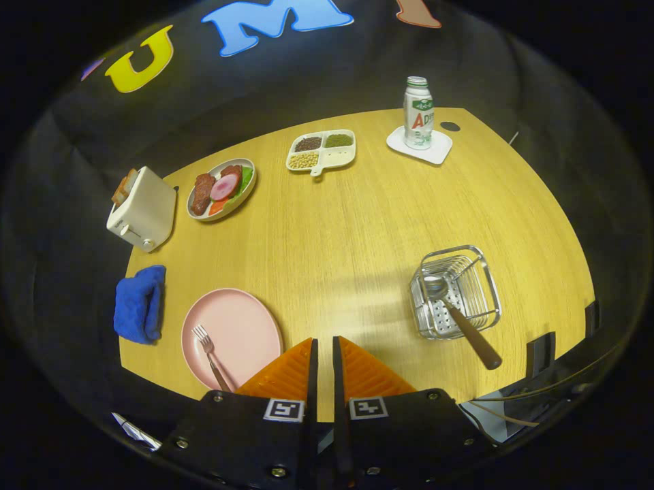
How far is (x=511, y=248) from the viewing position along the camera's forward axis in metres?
0.28

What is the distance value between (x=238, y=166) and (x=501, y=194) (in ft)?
2.06

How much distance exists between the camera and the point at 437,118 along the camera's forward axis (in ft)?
1.71

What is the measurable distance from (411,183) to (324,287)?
0.28 meters

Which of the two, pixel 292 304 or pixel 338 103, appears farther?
pixel 338 103

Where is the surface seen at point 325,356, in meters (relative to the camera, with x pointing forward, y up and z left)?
(0.264, -0.170, 0.001)

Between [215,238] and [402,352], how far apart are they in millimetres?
427

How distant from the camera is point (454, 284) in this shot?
10.77 inches

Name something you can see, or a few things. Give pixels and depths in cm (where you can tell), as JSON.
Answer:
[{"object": "white coaster", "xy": [438, 151], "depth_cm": 42.3}, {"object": "cream toaster", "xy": [142, 208], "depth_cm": 39.8}, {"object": "white divided tray", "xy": [322, 151], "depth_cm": 49.1}, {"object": "wire cutlery holder", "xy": [456, 290]}, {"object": "fork", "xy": [208, 349], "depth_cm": 29.5}, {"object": "folded blue cloth", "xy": [139, 303], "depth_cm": 31.6}]

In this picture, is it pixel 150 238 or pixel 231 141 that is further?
pixel 231 141

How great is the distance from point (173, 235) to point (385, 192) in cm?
52.8

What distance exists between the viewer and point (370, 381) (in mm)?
86

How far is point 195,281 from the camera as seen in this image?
0.39m

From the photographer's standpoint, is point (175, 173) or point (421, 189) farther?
point (175, 173)

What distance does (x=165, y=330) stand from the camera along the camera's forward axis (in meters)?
0.34

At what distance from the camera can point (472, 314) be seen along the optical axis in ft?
0.80

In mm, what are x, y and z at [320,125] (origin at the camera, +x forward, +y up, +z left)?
(599, 424, 20)

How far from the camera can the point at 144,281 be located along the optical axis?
35.4 cm
